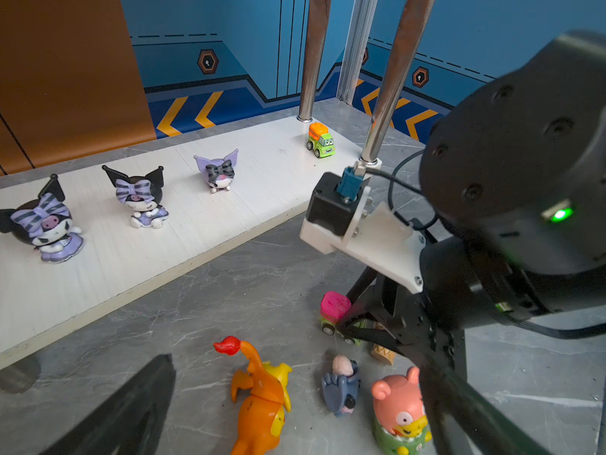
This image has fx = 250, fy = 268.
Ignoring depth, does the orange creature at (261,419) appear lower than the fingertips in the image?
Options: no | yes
yes
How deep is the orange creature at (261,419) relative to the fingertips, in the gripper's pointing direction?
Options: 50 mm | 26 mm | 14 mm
50 mm
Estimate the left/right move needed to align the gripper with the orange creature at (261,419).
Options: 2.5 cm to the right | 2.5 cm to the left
2.5 cm to the left
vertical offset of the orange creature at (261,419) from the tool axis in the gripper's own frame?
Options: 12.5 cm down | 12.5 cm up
12.5 cm down
